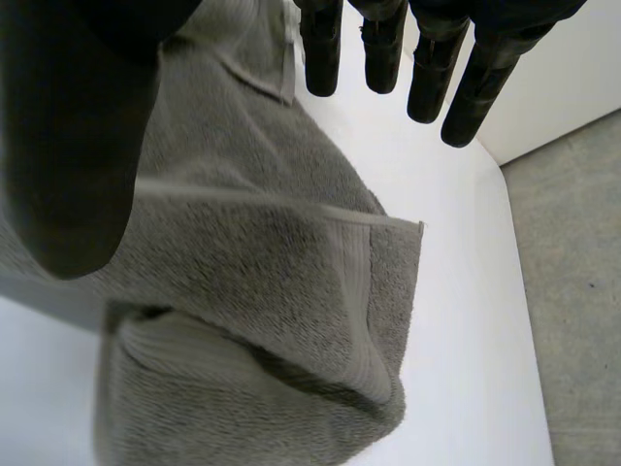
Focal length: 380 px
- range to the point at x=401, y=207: 46.7cm.
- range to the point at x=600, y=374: 52.8cm.
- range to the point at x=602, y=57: 66.9cm.
